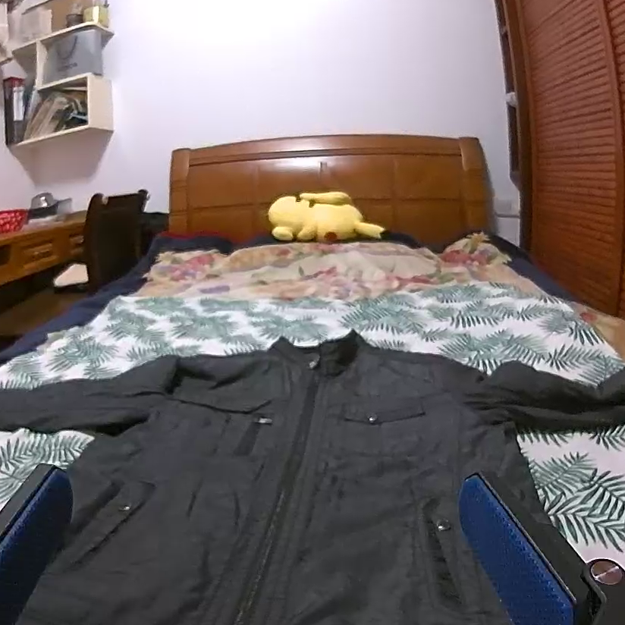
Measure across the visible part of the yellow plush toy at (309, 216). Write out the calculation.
True span ~ 37.5 cm
Edges: (269, 218), (361, 215)
Apparent span = sqrt((361 - 269)**2 + (218 - 215)**2) = 92 px
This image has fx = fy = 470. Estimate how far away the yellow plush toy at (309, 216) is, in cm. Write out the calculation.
Depth = focal length * true span / apparent span = 470 * 37.5 / 92 = 191.6 cm
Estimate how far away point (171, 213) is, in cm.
212.2
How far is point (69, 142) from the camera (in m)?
2.203
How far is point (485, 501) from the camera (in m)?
0.098
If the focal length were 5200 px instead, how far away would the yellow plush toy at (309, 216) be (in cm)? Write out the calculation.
Depth = focal length * true span / apparent span = 5200 * 37.5 / 92 = 2119.6 cm
